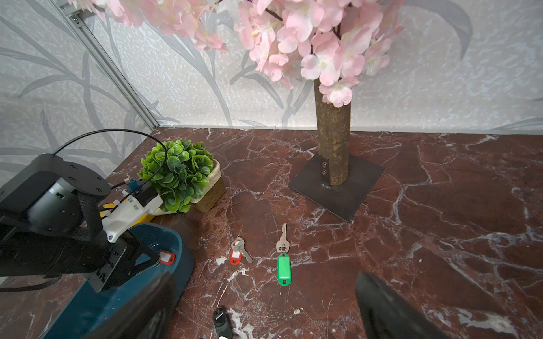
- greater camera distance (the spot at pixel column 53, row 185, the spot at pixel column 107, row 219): the spot at pixel column 107, row 219
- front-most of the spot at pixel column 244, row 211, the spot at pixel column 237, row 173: the spot at pixel column 244, row 211
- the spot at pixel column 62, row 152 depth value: 59.4 centimetres
